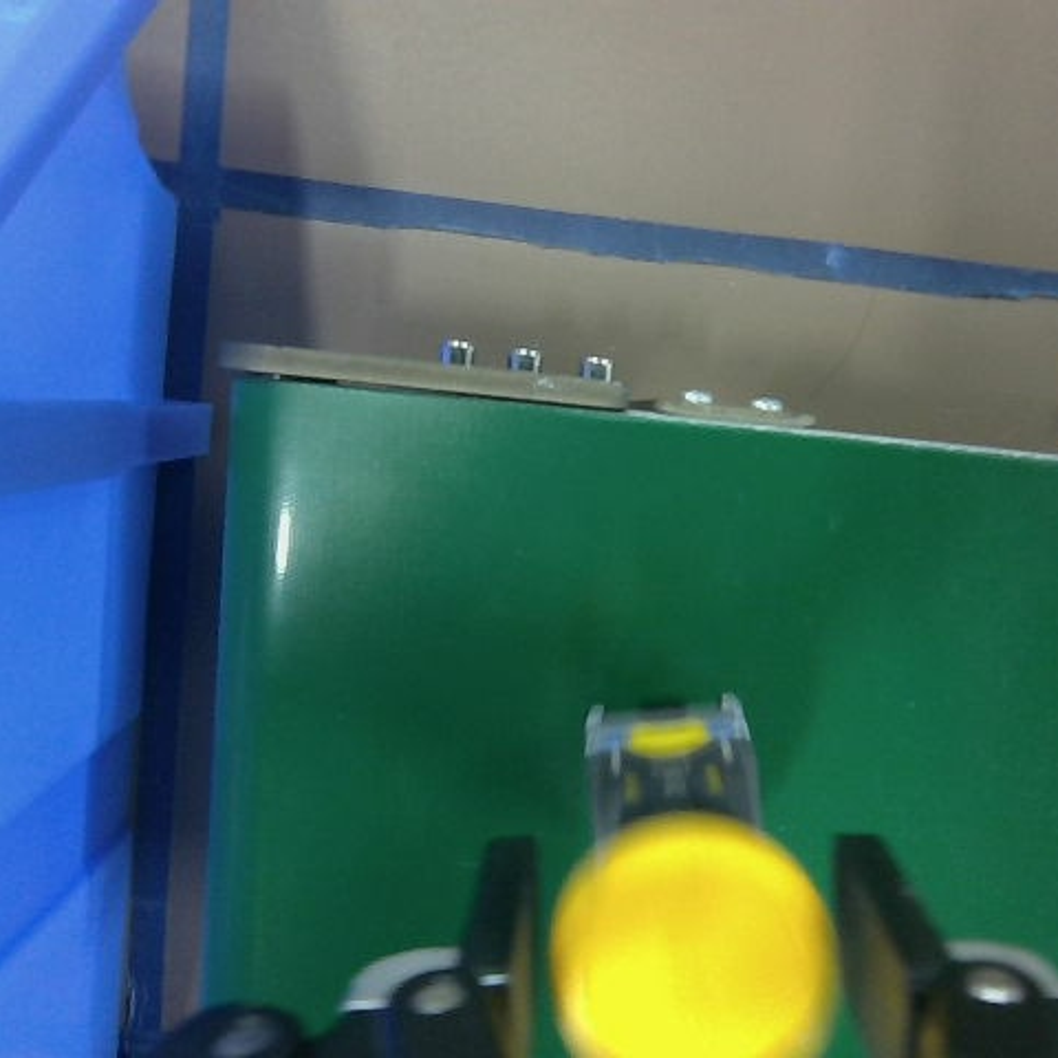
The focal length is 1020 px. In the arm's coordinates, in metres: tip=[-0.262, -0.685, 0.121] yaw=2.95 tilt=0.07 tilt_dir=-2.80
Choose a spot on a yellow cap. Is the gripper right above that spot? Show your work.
Yellow cap: at (697, 937)
Where the gripper would land: (682, 899)
Error right in the picture ~ 0.000 m
Error up in the picture ~ 0.000 m
Picture right, in the arm's axes = (cos(yaw), sin(yaw)) = (cos(2.95), sin(2.95)) = (-0.982, 0.190)
Picture up, in the arm's axes = (-sin(yaw), cos(yaw)) = (-0.190, -0.982)
Move = error right * picture right + error up * picture up = 0.000 * (-0.982, 0.190) + 0.000 * (-0.190, -0.982) = (0.000, 0.000) m
Goal = tip + move = (-0.262, -0.685) + (0.000, 0.000) = (-0.262, -0.685) m
Length of the move = sqrt(0.000**2 + 0.000**2) = 0.000 m
Lined up (within 0.02 m)? 0.000 < 0.02, so yes
